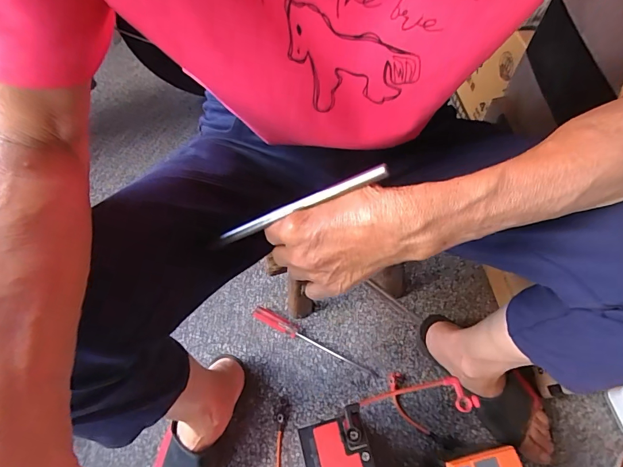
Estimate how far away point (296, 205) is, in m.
0.30
